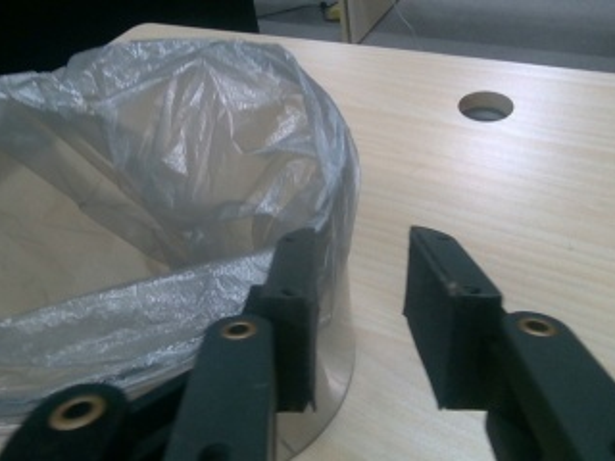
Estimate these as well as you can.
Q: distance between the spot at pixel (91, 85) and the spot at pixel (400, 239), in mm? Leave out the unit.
216
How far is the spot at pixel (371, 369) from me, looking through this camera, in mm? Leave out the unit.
249
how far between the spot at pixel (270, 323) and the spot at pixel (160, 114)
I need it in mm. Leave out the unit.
145
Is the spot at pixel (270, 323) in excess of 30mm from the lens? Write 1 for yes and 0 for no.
1
